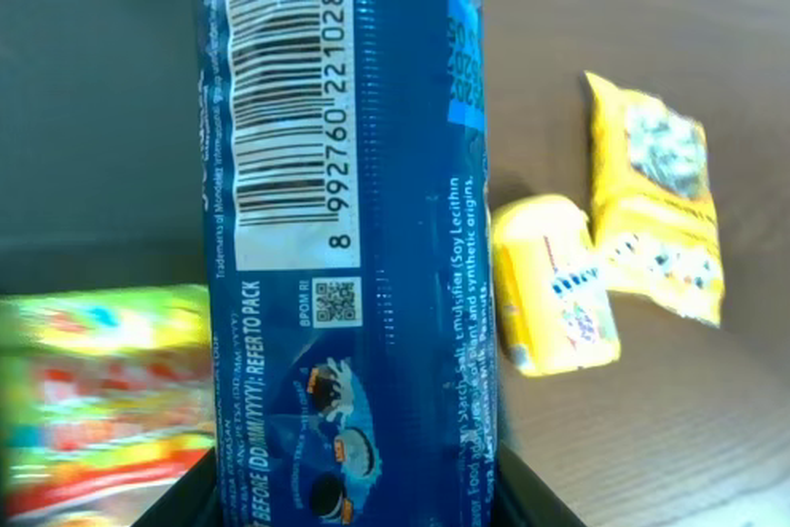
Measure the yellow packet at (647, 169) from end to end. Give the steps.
Physical span: about 15.9 cm
Opposite edges: (639, 93), (664, 307)
Span in pixels = sqrt((664 - 639)^2 + (307 - 93)^2) = 215 px
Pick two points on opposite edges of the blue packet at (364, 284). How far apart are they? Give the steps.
Physical span: about 3.6 cm
Opposite edges: (211, 291), (488, 279)
Span in pixels = sqrt((488 - 211)^2 + (291 - 279)^2) = 277 px
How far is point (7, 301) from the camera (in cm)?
20.6
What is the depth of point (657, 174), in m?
0.35
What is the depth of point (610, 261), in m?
0.33
